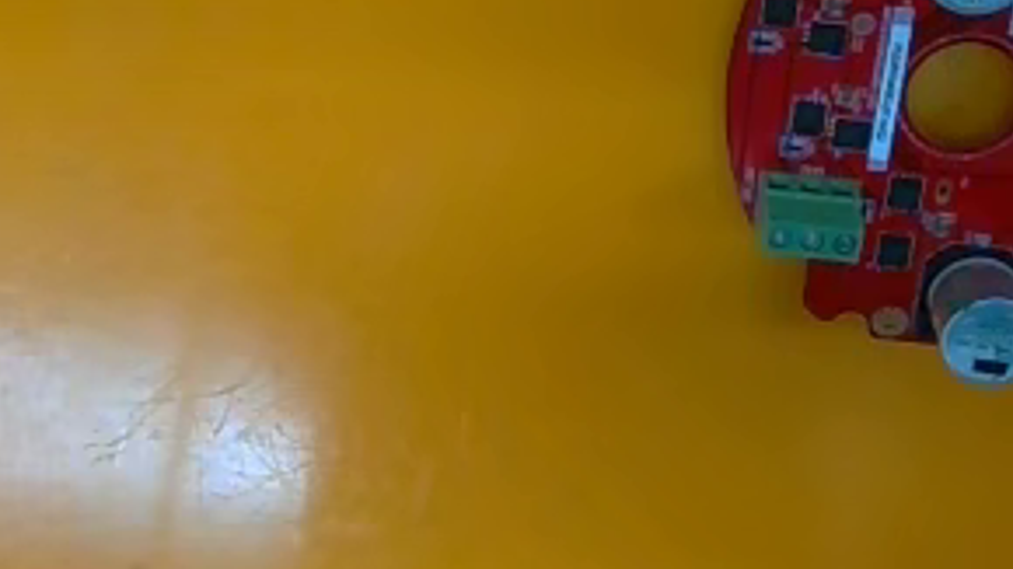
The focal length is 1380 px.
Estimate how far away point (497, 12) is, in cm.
22.0
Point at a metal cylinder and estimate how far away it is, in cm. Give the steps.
Pixel: (983, 322)
Opposite edges: (966, 261), (1007, 383)
Apparent span = sqrt((1007 - 966)^2 + (383 - 261)^2) = 129 px
Physical span: about 2.0 cm
Distance from the camera = focal length * physical span / apparent span = 1380 * 2.0 / 129 = 21.4 cm
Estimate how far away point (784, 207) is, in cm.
22.4
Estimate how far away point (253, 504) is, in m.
0.256
